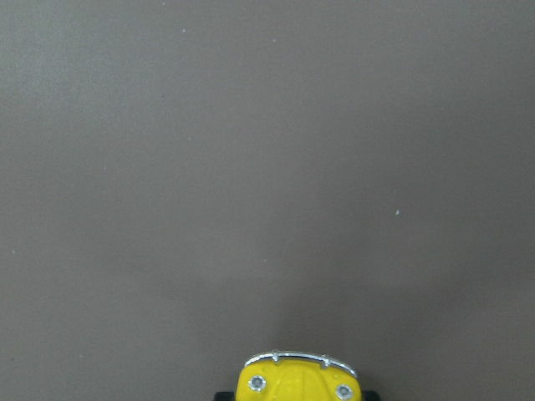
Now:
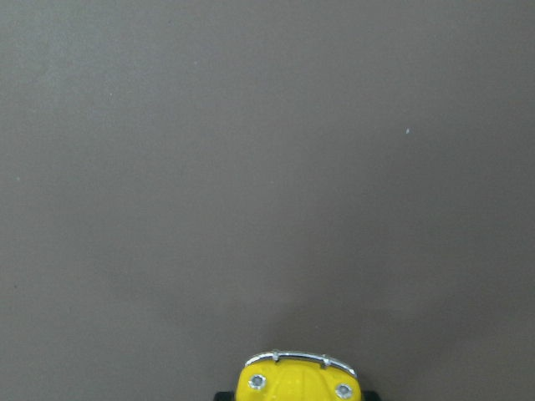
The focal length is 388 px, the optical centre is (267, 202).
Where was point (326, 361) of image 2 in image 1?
moved
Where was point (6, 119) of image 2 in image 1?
[19, 193]
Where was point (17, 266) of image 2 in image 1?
[34, 340]
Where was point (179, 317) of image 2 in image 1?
[193, 390]
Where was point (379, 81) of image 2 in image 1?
[390, 159]
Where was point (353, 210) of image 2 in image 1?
[363, 288]
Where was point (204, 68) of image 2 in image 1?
[216, 144]
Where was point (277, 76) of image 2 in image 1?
[289, 153]
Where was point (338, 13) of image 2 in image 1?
[349, 89]
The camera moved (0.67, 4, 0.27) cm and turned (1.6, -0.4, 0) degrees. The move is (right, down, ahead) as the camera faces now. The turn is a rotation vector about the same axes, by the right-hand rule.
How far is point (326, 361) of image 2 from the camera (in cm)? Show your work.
Same point in image 1: it moved, so can't triangulate
Depth by eye: about 15.5 cm
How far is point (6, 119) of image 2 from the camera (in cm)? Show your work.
Same point in image 1: (19, 193)
Lens distortion: small
Without the rotation = (19, 193) rotated by (-1.6, 0.4, 0) degrees = (23, 204)
Shift in y = 204 - 119 = 85 px
Pixels from centre = 204 - 202 = 2 px
Depth = (focal length * move down - pixels from centre * move ahead) / shift = (388 * 4 - 2 * 0.27) / 85 = (1552 - 0.54) / 85 = 1551.46 / 85 = 18.3 cm
